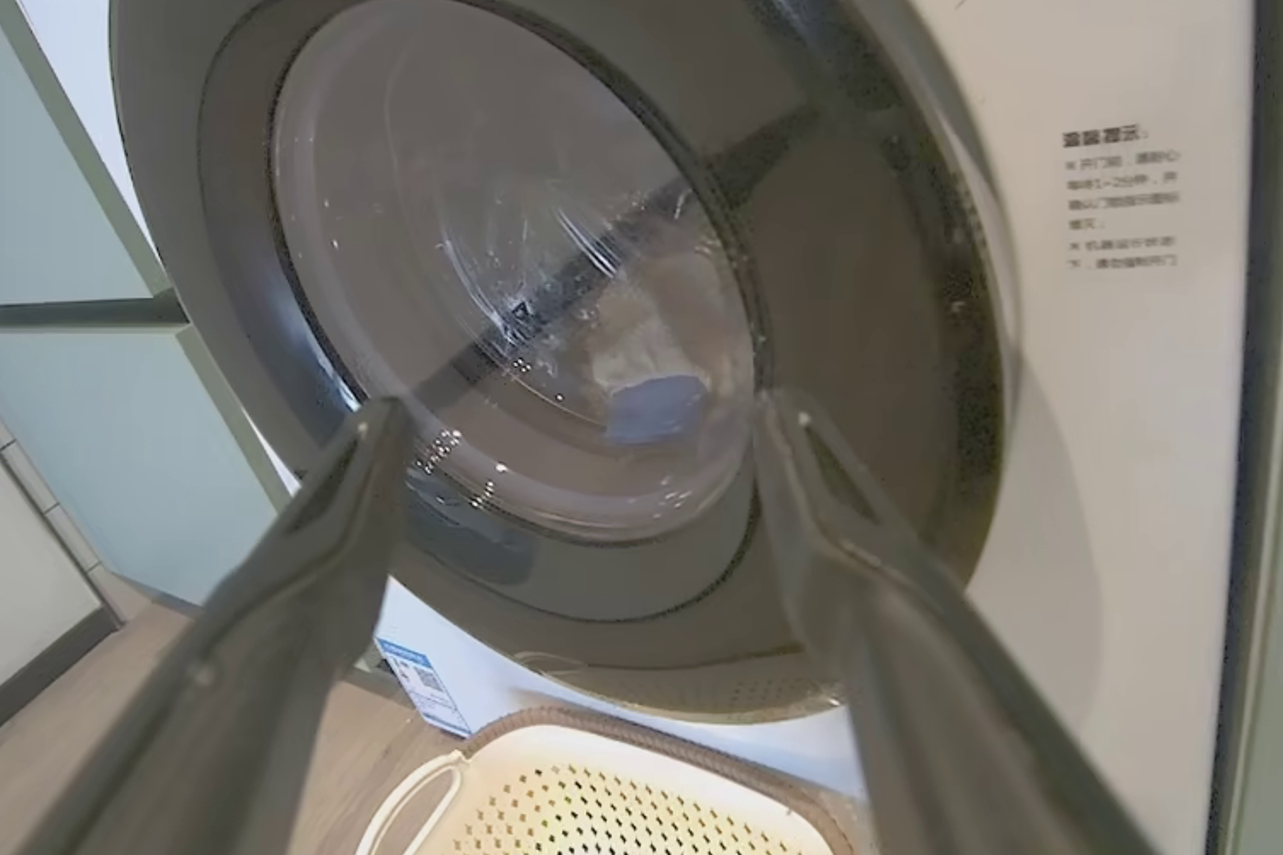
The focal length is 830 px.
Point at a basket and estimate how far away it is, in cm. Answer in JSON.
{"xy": [600, 825], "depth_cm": 59.5}
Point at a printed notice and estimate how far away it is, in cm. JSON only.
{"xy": [1115, 164], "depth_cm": 23.5}
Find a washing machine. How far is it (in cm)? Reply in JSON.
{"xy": [668, 28], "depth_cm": 26.0}
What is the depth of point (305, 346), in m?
0.504
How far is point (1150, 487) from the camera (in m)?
0.281
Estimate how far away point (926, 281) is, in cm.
24.5
